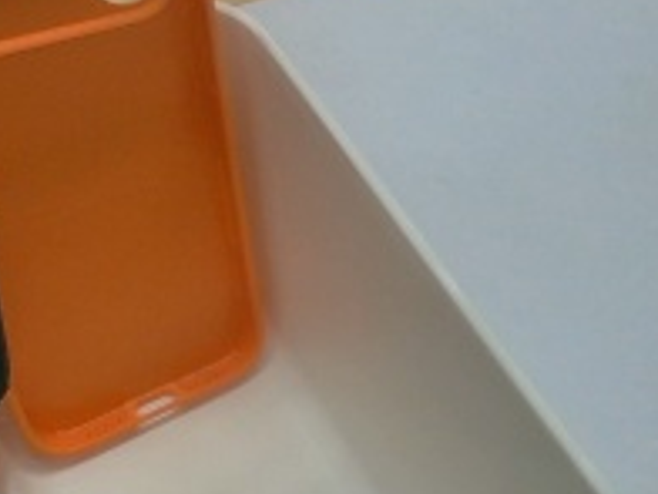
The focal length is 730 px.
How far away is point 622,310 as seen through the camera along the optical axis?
0.270 meters

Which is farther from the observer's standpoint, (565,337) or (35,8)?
(565,337)

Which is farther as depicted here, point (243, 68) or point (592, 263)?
point (592, 263)

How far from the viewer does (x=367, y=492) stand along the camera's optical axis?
8.21 inches

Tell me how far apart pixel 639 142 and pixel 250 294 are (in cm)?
20.2

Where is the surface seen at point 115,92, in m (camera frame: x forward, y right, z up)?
(0.170, -0.049, 0.035)

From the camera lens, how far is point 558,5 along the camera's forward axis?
370 mm

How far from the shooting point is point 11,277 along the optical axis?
175 millimetres

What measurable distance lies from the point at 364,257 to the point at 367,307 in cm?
1.4

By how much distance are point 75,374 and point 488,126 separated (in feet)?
0.650

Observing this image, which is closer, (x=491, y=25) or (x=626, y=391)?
(x=626, y=391)

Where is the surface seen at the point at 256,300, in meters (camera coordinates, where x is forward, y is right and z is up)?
(0.214, -0.021, -0.016)

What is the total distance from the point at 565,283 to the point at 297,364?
111 mm

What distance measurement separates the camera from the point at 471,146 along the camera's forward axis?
0.304 meters

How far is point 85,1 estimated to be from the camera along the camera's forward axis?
162mm

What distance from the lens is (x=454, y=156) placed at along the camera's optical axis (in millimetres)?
299

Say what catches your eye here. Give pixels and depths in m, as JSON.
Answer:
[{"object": "phone case", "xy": [62, 220], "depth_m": 0.176}, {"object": "bin", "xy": [407, 320], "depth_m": 0.162}]

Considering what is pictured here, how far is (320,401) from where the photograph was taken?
218 mm
